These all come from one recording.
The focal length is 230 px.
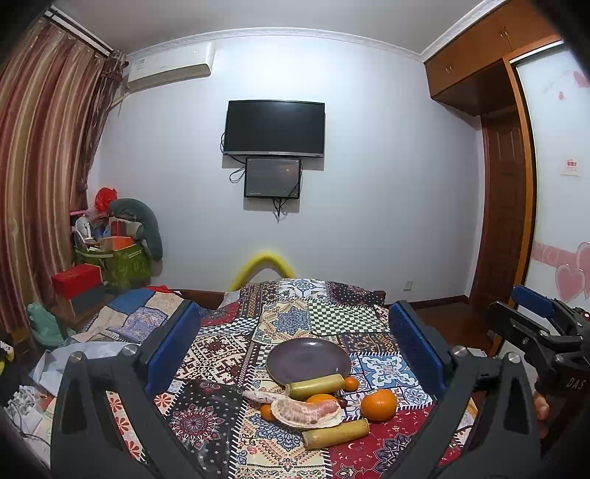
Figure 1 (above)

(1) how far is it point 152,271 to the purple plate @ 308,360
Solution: Straight line: 1728 millimeters.
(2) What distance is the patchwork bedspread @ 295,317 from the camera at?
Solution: About 690 millimeters.
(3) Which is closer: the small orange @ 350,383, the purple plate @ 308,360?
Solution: Looks like the small orange.
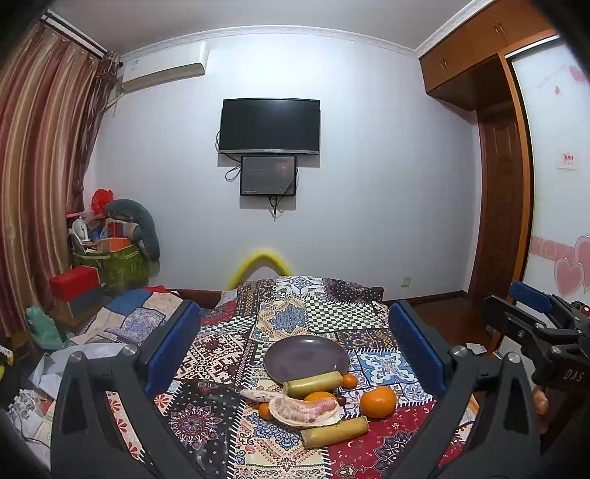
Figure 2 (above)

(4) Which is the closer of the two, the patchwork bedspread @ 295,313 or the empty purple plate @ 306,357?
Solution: Going with the empty purple plate.
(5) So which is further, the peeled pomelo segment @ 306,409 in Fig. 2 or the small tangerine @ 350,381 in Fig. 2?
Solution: The more distant is the small tangerine.
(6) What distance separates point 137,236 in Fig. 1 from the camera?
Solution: It's 1427 millimeters away.
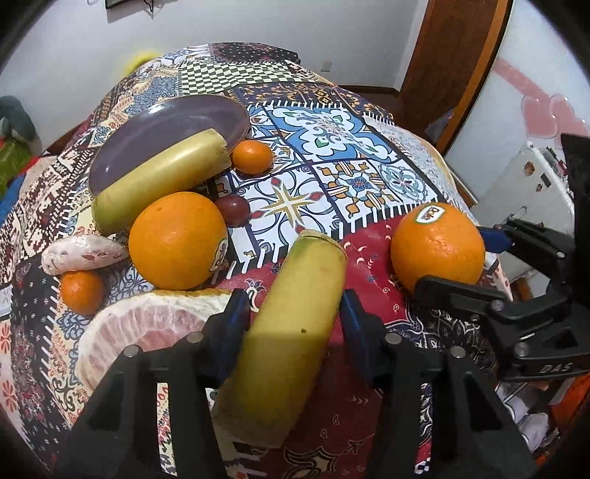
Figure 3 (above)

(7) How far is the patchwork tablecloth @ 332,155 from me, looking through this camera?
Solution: 203 millimeters from the camera.
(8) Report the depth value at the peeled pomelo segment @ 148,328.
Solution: Looks like 91 millimeters.
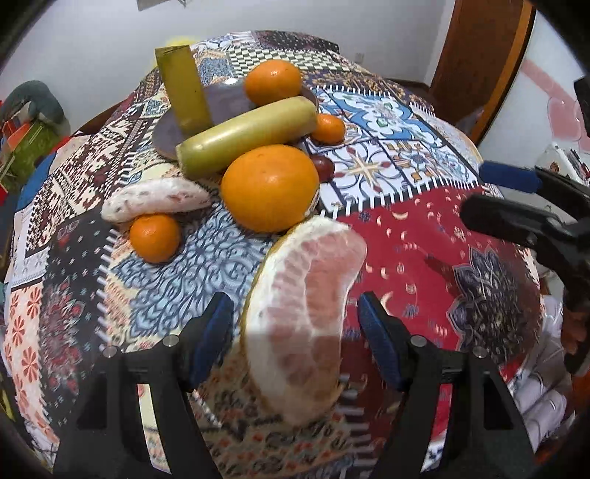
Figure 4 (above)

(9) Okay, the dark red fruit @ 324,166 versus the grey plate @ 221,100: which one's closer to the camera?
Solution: The dark red fruit, it seems.
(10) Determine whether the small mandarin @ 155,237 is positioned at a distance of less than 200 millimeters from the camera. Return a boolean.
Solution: True
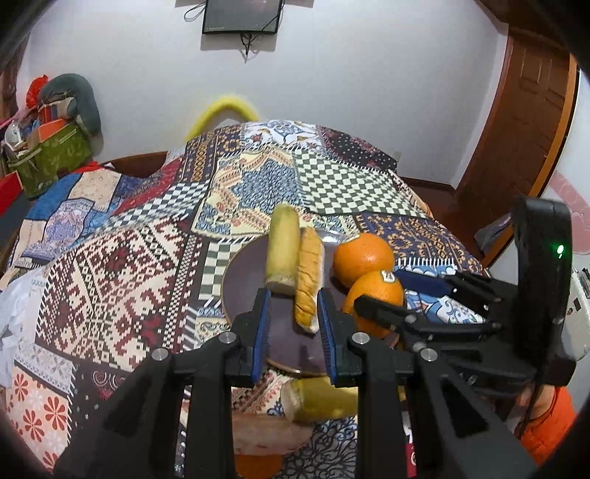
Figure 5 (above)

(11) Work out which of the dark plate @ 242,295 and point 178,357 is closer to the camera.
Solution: Point 178,357 is nearer.
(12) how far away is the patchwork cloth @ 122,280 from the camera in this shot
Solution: Maybe 189 millimeters.
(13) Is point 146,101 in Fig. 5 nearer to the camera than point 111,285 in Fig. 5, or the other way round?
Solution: Looks like point 111,285 in Fig. 5.
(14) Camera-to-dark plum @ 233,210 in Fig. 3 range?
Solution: I'd say 148 millimeters.
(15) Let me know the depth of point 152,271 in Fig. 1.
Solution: Roughly 1665 millimeters.
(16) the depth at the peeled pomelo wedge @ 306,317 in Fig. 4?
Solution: Around 102 millimeters.
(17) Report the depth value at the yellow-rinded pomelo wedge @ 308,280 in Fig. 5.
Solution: I'd say 189 millimeters.
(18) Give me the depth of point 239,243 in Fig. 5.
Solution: About 289 millimeters from the camera.
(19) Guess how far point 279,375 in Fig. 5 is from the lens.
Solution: Roughly 166 millimeters.
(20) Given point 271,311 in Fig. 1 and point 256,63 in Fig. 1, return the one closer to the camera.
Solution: It looks like point 271,311 in Fig. 1 is nearer.
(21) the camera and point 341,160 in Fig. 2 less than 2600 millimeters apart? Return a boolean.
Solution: True
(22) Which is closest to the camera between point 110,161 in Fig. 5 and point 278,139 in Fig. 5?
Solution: Point 278,139 in Fig. 5 is closer.
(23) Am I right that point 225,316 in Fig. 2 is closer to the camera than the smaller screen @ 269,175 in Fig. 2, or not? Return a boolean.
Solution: True
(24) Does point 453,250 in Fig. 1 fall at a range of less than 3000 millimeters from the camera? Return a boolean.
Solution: True
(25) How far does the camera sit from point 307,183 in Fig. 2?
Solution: I'd say 1643 millimeters.
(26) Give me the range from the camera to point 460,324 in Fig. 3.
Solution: It's about 117 millimeters away.
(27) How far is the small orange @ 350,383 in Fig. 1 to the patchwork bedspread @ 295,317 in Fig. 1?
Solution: The distance is about 330 millimeters.
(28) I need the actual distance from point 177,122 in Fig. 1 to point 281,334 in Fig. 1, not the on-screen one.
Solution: It comes to 1756 millimeters.
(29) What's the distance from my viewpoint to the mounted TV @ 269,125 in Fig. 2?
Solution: The camera is 1480 millimeters from the mounted TV @ 269,125 in Fig. 2.
